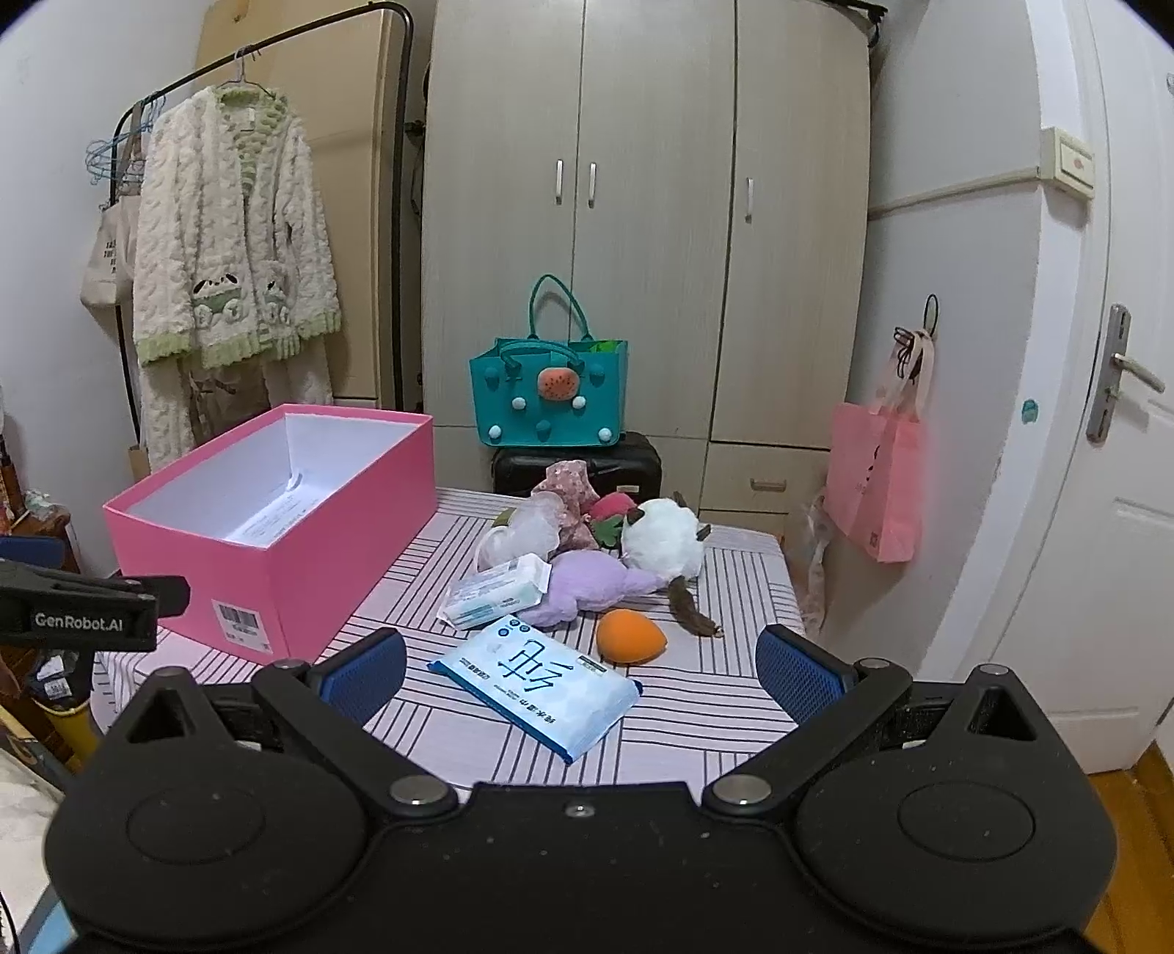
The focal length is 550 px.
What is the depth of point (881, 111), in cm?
92.0
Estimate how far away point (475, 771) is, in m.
0.29
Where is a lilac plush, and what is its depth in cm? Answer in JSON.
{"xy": [585, 577], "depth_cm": 42.1}
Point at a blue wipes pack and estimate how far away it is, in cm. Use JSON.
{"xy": [552, 690], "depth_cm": 33.7}
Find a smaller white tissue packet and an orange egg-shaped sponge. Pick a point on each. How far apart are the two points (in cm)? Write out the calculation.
Smaller white tissue packet: pixel (483, 597), depth ≈ 39.4 cm
Orange egg-shaped sponge: pixel (629, 637), depth ≈ 37.4 cm
Difference across the image ≈ 10.8 cm
Depth difference = 39.4 − 37.4 = 2.0 cm
Total distance = √(difference across the image² + depth difference²) = √(10.8² + 2.0²) = 11.0 cm
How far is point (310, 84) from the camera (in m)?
0.97
